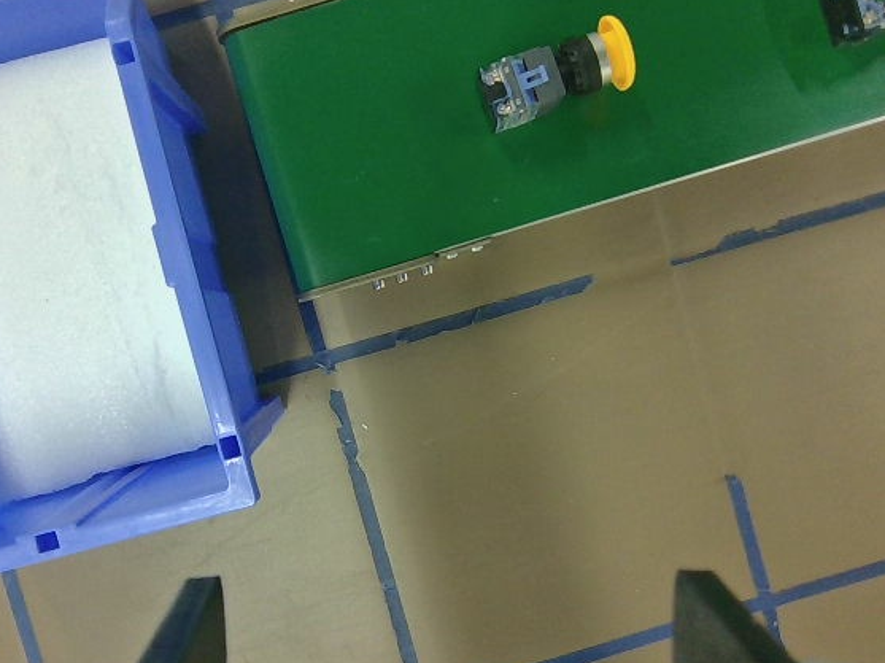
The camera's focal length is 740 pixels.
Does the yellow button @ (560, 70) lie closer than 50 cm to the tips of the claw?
Yep.

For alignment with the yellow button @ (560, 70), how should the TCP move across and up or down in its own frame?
Right by 8.4 cm, up by 17.3 cm.

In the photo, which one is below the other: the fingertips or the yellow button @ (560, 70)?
The fingertips.

